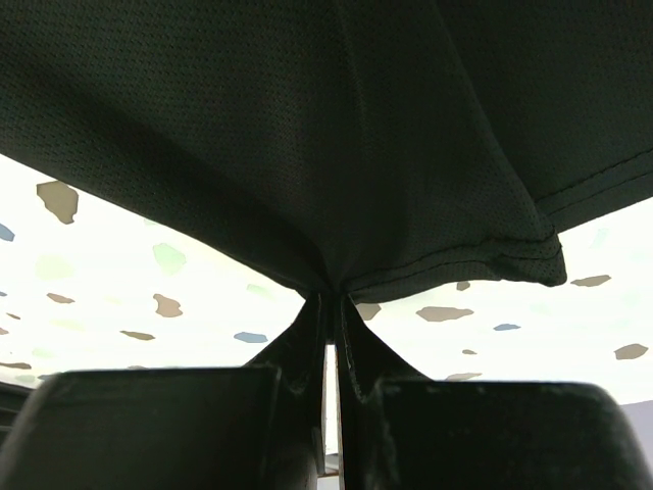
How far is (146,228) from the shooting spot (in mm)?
125

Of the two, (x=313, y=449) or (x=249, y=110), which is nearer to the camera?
(x=313, y=449)

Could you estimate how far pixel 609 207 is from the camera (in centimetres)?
10.9

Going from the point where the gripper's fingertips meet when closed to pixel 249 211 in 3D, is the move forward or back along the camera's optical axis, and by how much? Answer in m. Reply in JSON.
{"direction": "back", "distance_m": 0.028}

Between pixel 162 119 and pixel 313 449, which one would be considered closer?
pixel 313 449

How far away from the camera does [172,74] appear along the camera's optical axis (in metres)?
0.088

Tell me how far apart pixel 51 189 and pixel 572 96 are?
136mm

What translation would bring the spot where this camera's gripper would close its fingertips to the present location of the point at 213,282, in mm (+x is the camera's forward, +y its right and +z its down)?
(1, -44, -6)

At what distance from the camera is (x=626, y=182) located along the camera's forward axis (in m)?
0.103

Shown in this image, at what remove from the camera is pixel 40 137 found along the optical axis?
0.306 feet

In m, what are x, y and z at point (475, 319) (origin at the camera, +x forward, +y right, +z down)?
(0.168, 0.059, 0.028)

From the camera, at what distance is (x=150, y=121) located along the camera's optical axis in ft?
0.324

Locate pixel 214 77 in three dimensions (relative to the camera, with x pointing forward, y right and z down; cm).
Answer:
(8.8, -2.7, -3.9)

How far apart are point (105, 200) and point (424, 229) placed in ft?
0.300

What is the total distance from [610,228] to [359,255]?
0.251ft

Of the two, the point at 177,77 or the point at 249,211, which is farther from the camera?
the point at 249,211

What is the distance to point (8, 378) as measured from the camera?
9.68 inches

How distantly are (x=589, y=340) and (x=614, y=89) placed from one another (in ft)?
0.442

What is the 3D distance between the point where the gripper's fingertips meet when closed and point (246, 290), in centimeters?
3.3

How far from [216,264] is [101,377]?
0.360ft

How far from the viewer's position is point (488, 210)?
111 millimetres

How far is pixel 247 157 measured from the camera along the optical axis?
0.107 m

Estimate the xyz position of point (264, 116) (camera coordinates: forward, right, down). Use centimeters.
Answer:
(9.6, -1.7, -3.2)

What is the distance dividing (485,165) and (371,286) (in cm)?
6.0

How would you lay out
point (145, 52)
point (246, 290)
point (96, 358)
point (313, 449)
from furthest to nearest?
point (96, 358) > point (246, 290) > point (145, 52) > point (313, 449)

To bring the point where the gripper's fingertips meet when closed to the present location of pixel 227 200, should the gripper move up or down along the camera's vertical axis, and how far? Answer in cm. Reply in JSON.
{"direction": "up", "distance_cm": 3.3}

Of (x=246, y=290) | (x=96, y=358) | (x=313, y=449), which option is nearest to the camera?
(x=313, y=449)
